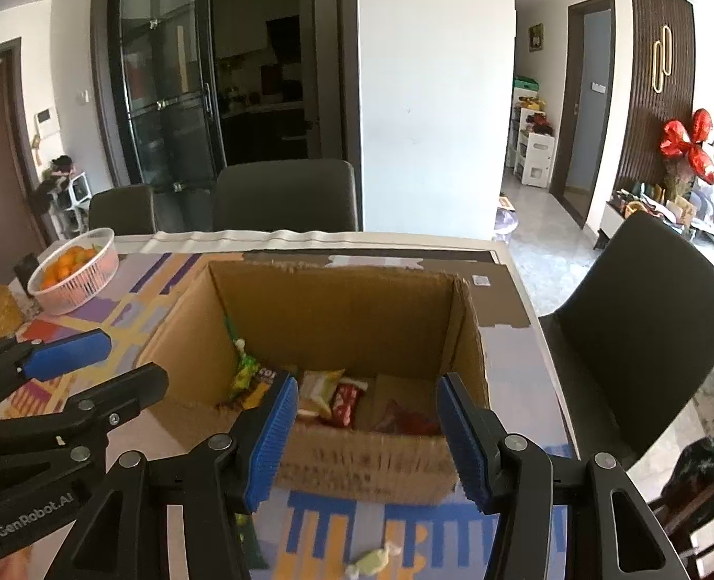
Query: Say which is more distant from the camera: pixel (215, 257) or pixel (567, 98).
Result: pixel (567, 98)
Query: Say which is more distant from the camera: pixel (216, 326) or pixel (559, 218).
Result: pixel (559, 218)
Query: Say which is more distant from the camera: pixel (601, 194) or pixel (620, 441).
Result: pixel (601, 194)
